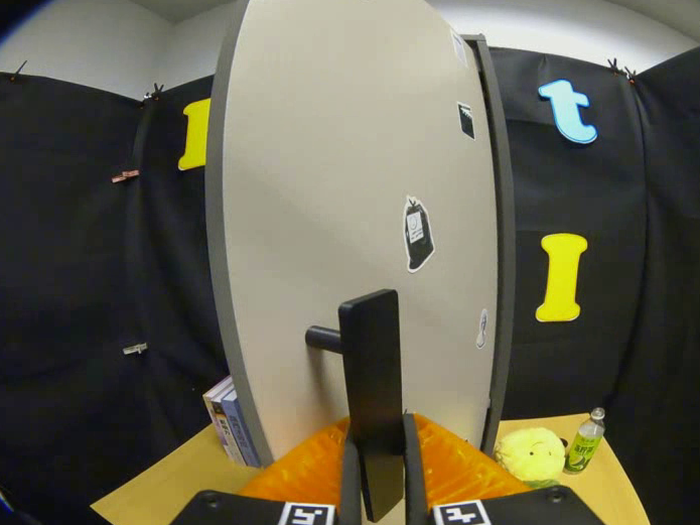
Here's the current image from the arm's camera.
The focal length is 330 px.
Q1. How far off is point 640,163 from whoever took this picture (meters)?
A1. 0.700 meters.

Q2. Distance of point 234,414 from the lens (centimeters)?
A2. 61.9 centimeters.

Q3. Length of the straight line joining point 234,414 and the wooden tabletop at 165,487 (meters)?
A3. 0.326 meters.

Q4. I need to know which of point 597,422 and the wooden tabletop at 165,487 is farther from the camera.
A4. The wooden tabletop at 165,487.

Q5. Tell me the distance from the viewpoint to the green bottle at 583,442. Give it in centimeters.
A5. 44.5 centimeters.

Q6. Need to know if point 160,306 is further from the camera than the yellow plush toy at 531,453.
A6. Yes.

